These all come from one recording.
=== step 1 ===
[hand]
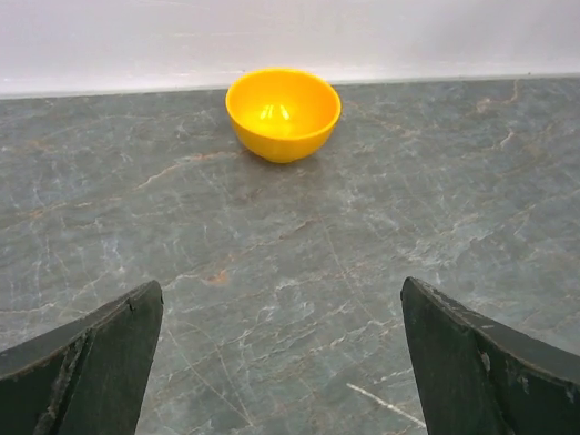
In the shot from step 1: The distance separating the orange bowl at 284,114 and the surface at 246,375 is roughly 27.5 centimetres.
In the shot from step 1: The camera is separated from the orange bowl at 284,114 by 46.8 centimetres.
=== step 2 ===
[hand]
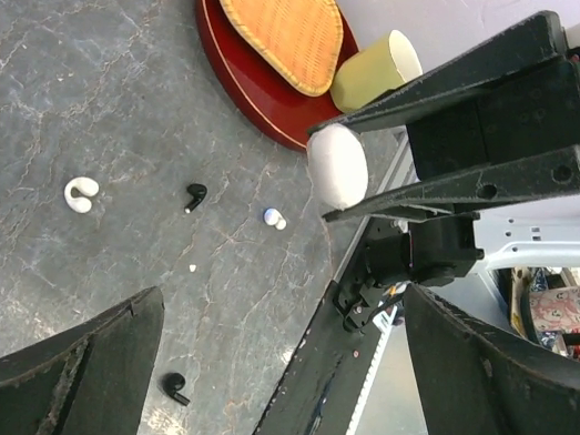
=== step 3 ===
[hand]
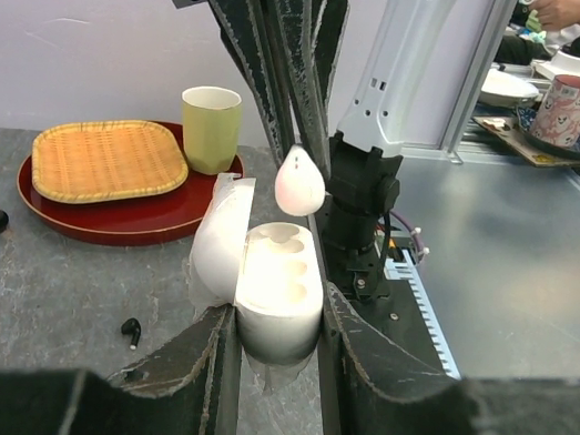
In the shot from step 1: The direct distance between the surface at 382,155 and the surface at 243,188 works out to 15.7 centimetres.
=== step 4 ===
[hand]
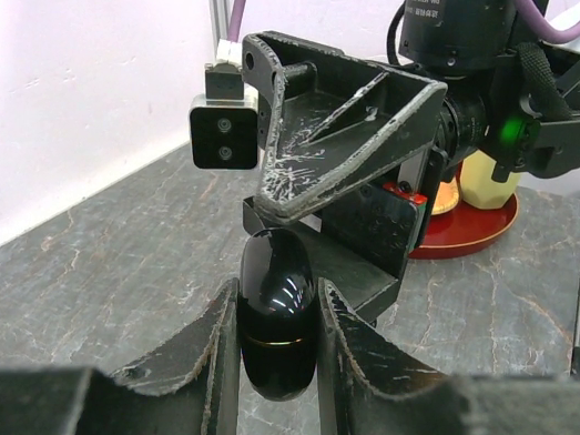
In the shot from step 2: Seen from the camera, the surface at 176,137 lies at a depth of 42.9 centimetres.
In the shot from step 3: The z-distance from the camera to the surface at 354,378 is 7.4 centimetres.
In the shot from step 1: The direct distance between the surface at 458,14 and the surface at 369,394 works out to 47.6 centimetres.
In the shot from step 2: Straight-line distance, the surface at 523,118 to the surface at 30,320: 33.2 centimetres.
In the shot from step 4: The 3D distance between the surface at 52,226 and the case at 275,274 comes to 62.9 centimetres.
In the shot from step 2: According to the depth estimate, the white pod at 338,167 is 19.7 centimetres from the camera.
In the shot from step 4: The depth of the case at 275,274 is 12.3 centimetres.
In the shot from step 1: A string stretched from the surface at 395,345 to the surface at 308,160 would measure 21.4 centimetres.
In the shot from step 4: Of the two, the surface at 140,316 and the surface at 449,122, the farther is the surface at 140,316.
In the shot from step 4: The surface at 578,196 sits 72.9 centimetres from the camera.
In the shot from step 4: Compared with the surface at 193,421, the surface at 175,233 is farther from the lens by 56.0 centimetres.
